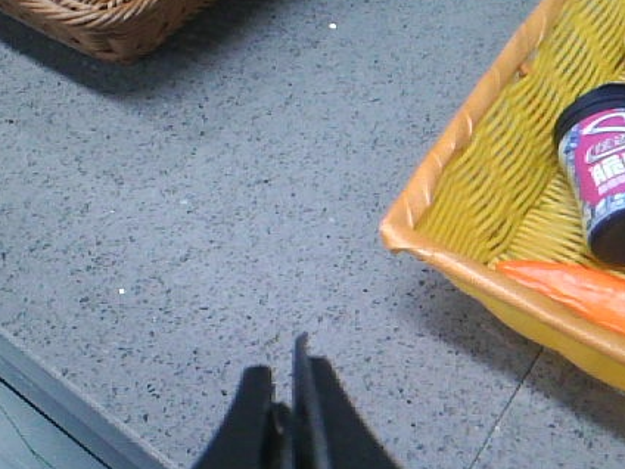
- How far away from the viewer does the spot at pixel <230, 236> sit?
1: 74.2 cm
2: 37.4 cm
- 2: 37.4 cm
- The spot at pixel <355, 338> is how far from the camera?
1: 22.2 cm
2: 33.8 cm
- 2: 33.8 cm
- I need to know: is the spot at pixel <470, 452> over 17 cm from the camera?
1: No
2: Yes
- 2: Yes
- closest to cam between the spot at pixel <184, 80> and the spot at pixel <484, 188>?
1: the spot at pixel <484, 188>
2: the spot at pixel <184, 80>
- 1: the spot at pixel <484, 188>
- Is the spot at pixel <80, 71> more remote from the camera than the spot at pixel <159, 337>?
1: No
2: Yes
- 2: Yes
- So how far is the spot at pixel <80, 71> from the spot at pixel <355, 338>?
1: 25.4 cm
2: 36.9 cm
- 1: 25.4 cm
